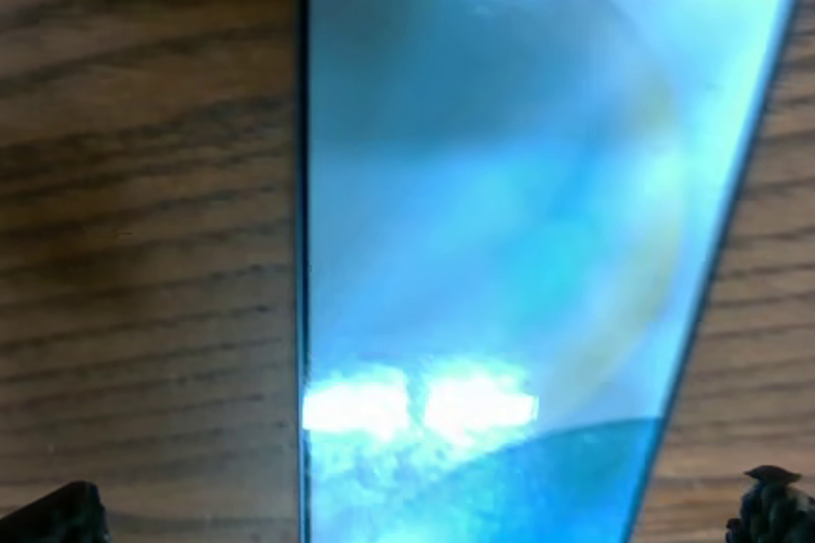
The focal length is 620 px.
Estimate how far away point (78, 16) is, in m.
0.093
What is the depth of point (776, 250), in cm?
12.0
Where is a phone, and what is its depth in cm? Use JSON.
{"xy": [536, 89], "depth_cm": 9.6}
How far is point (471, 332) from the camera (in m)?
0.114
